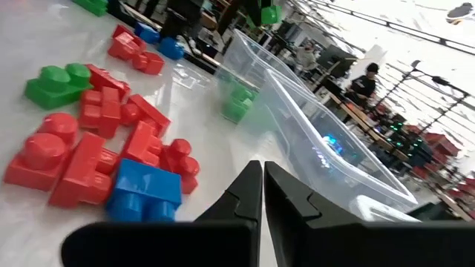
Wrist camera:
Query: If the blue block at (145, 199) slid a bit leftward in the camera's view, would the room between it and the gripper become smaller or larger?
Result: larger
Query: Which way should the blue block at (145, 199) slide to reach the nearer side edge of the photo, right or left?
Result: left
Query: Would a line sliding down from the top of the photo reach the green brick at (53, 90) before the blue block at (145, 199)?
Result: yes
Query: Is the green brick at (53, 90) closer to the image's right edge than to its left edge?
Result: no
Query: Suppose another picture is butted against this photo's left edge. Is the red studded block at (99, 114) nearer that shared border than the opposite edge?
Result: yes
